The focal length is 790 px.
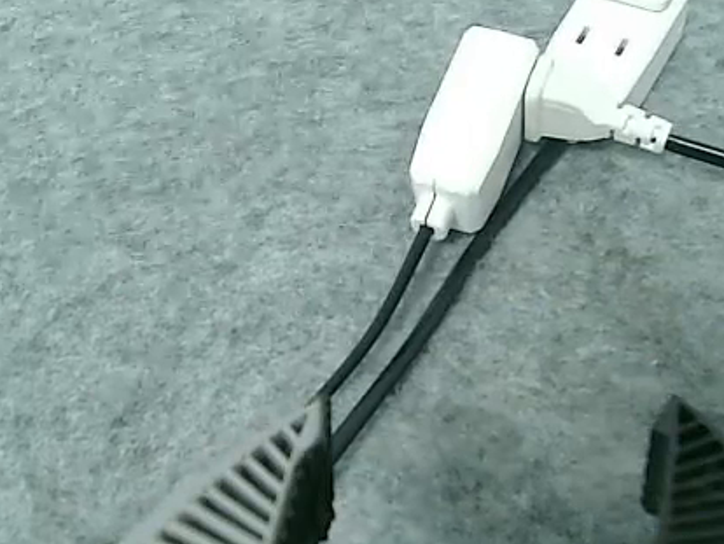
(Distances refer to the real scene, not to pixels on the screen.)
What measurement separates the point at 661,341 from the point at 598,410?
0.025m

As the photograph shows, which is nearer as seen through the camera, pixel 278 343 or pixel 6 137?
pixel 278 343

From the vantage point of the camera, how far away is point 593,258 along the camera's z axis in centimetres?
21.0

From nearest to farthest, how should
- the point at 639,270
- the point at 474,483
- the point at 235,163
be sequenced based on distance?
1. the point at 474,483
2. the point at 639,270
3. the point at 235,163

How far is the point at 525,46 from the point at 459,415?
0.323 ft

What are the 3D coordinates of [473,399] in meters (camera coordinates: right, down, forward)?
(0.028, 0.032, 0.193)

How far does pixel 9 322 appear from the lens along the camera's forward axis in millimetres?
234

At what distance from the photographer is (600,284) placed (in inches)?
8.07

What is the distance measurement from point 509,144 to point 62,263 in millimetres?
137

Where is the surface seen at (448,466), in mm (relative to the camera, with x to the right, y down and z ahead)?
(21, 46, 185)

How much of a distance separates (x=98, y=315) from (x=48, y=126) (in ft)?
0.282

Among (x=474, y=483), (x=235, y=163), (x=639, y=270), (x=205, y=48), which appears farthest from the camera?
(x=205, y=48)

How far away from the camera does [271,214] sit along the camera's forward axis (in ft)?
0.785

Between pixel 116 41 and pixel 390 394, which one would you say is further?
pixel 116 41

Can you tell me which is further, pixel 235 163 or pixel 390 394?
pixel 235 163

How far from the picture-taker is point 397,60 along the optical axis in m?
0.267

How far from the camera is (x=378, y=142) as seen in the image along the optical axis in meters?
0.248

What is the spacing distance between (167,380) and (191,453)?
2.3cm

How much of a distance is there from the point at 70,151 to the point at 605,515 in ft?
0.665

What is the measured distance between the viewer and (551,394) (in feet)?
0.624

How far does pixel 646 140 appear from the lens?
0.668 ft

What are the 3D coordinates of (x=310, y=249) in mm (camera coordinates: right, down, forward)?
(-15, -7, 229)

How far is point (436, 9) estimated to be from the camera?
279mm
